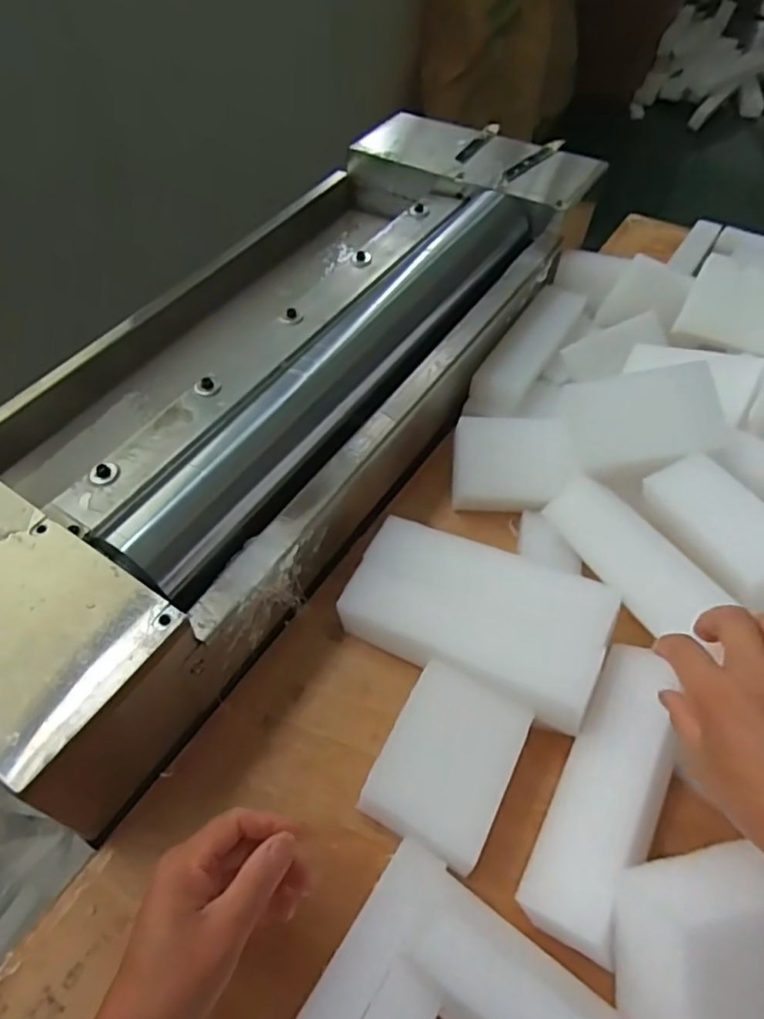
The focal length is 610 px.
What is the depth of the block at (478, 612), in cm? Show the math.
Opposite edges: (352, 576), (602, 664)
Physical size ~ 20.8 cm
Size in pixels = sqrt((602 - 352)**2 + (664 - 576)**2) = 265 px
Depth = focal length * physical size / size in pixels = 610 * 20.8 / 265 = 47.9 cm
